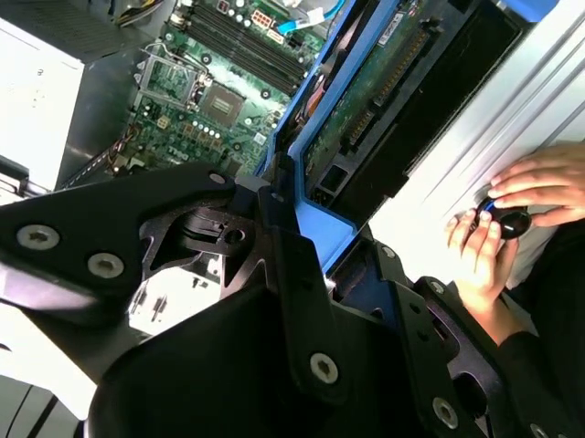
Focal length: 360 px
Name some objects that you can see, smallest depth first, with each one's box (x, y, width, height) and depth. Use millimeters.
1. black memory slot: [374, 28, 61, 79]; 109 mm
2. green motherboard: [303, 0, 129, 190]; 119 mm
3. black memory slot: [339, 109, 37, 46]; 123 mm
4. blue cable: [277, 0, 69, 35]; 334 mm
5. black memory slot: [192, 5, 112, 76]; 375 mm
6. black memory slot: [186, 25, 111, 70]; 398 mm
7. green motherboard: [66, 0, 258, 186]; 407 mm

